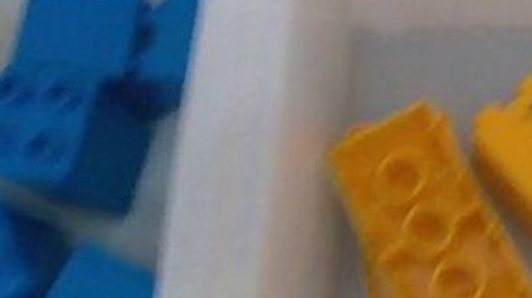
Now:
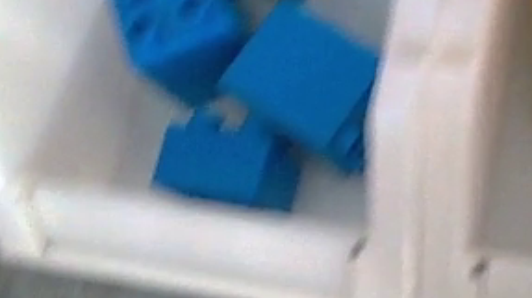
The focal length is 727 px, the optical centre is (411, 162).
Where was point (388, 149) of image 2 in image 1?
out of view
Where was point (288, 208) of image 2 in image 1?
out of view
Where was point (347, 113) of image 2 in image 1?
out of view
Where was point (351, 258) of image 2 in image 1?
out of view
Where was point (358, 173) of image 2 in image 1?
out of view
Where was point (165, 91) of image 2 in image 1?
out of view
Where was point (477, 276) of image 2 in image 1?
out of view
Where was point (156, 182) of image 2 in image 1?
out of view
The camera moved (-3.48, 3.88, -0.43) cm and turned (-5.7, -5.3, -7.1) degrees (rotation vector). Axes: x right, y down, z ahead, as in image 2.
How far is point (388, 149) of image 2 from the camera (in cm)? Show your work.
In image 1: out of view, so can't triangulate
Depth by eye ~ 14.9 cm
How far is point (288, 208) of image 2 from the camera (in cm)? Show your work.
In image 1: out of view, so can't triangulate
Depth by eye ~ 22.0 cm
